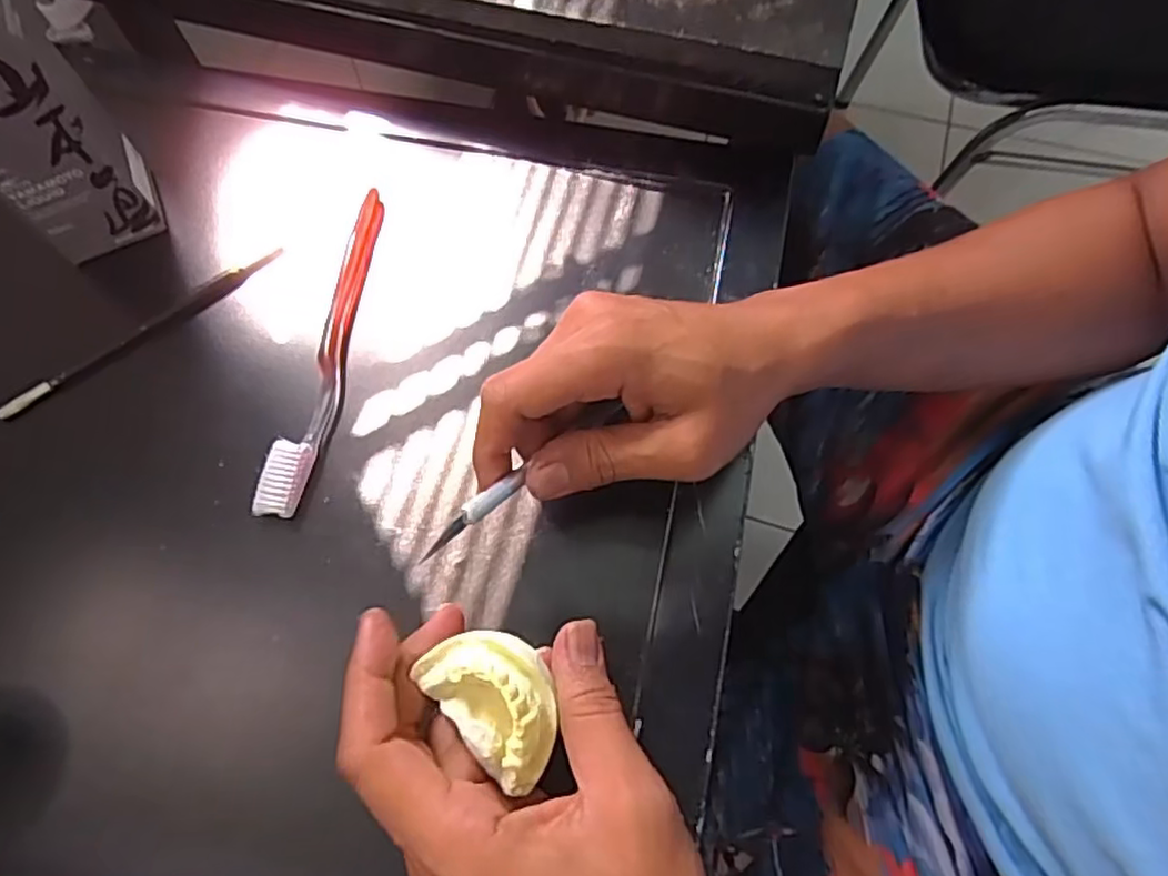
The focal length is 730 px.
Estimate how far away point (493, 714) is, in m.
0.254
